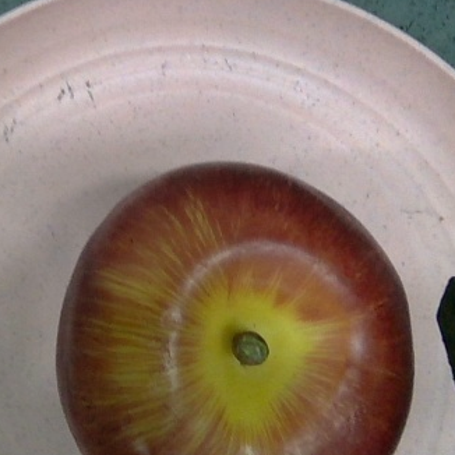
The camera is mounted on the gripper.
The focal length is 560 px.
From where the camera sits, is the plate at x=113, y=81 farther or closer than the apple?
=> farther
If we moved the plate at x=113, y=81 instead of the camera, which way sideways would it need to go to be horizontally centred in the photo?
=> right
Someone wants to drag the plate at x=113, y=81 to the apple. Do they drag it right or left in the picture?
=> right
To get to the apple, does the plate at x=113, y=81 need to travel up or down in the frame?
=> down
